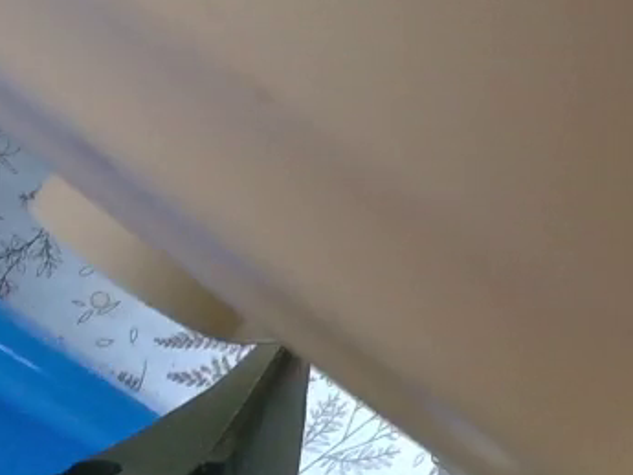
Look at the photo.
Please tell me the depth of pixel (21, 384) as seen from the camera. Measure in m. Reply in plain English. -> Estimated at 0.322 m.
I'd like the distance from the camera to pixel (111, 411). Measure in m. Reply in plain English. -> Pixel (111, 411) sits about 0.329 m away.
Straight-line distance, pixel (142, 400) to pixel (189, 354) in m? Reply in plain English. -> Just about 0.030 m.
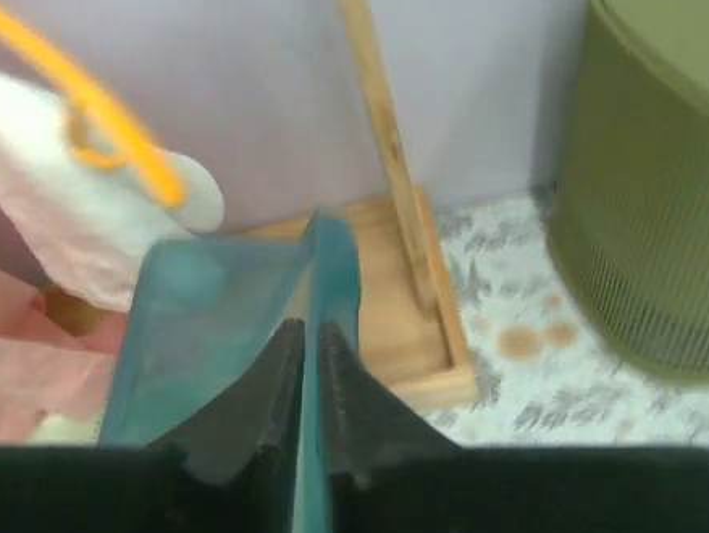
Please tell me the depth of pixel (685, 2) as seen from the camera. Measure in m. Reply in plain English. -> Estimated at 0.399 m.
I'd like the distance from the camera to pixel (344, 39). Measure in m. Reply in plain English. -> Pixel (344, 39) sits about 0.533 m away.
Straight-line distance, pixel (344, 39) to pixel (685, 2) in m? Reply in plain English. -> Just about 0.256 m.
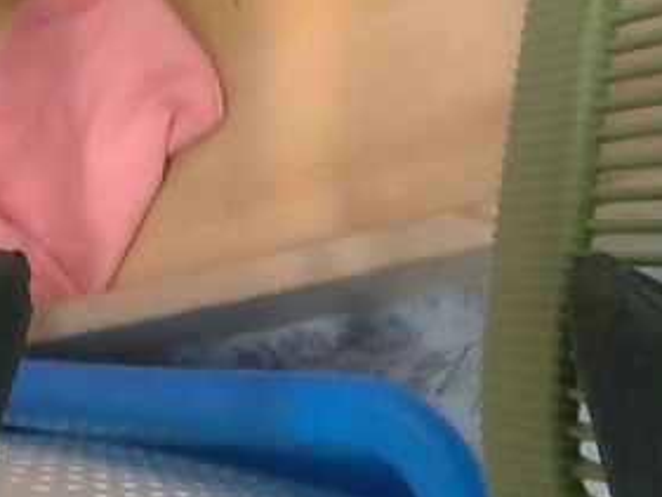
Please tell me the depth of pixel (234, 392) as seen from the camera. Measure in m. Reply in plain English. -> Estimated at 0.273 m.
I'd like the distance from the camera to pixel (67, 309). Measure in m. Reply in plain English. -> Pixel (67, 309) sits about 0.391 m away.
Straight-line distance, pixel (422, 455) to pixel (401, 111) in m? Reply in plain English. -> Just about 0.190 m.
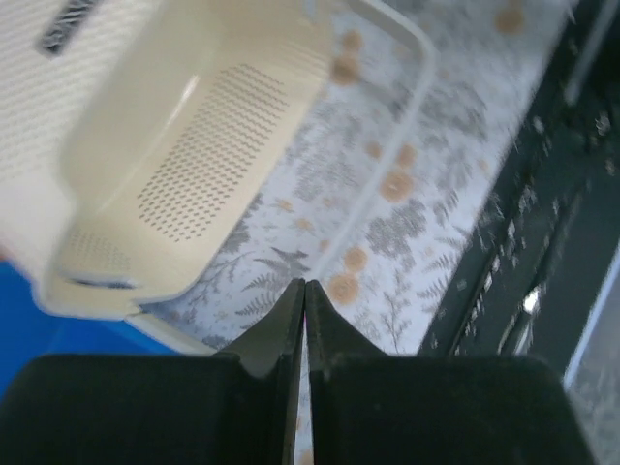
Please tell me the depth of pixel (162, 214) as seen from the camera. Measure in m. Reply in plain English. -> Estimated at 0.514 m.
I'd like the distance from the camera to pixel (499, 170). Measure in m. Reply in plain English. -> Pixel (499, 170) sits about 0.474 m away.
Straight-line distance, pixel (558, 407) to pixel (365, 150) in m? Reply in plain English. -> Just about 0.479 m.
